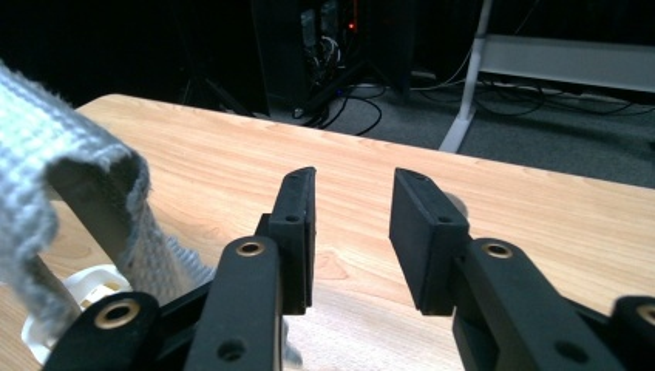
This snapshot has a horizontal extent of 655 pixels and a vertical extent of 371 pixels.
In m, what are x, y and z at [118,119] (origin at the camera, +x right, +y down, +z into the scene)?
(-0.297, -0.093, 0.475)

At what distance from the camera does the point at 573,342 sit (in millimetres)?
51

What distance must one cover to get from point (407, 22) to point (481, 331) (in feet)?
4.697

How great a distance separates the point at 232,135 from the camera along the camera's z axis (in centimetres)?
41.1

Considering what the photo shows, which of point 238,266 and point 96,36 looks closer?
point 238,266

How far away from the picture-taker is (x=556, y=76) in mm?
1248

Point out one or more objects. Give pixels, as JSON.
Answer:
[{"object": "cloth", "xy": [48, 155]}, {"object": "rack", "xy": [98, 211]}]

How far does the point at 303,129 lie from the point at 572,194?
0.276m

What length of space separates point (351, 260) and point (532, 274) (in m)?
0.197

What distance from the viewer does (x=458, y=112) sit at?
5.272 ft

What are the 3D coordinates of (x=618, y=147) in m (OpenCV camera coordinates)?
(1.138, -0.147, 1.300)

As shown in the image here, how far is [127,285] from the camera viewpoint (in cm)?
23.8

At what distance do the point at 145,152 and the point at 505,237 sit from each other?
1.283 ft

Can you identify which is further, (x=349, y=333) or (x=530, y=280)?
(x=349, y=333)

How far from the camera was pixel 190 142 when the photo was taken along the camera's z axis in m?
0.408

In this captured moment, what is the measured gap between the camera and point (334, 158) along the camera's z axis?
1.162 feet

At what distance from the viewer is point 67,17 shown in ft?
3.426

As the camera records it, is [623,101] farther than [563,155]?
Yes
